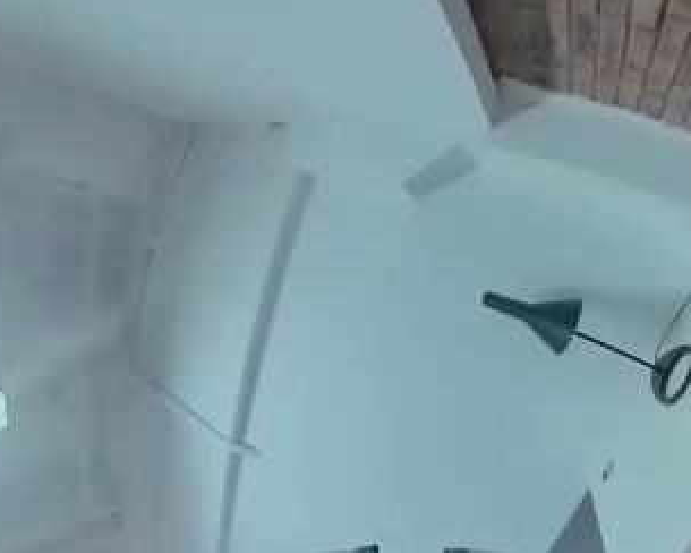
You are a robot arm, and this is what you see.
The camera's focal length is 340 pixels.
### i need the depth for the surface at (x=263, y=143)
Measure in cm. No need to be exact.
about 146cm

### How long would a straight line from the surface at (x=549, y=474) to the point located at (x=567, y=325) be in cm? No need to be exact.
about 49cm

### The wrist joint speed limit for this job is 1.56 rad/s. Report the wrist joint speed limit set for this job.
The wrist joint speed limit is 1.56 rad/s.

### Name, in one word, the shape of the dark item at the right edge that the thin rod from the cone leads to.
Ring

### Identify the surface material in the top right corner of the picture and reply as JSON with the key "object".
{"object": "brick"}

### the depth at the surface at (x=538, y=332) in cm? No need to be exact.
about 65cm

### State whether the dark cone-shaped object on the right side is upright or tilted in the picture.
It is tilted in the picture.

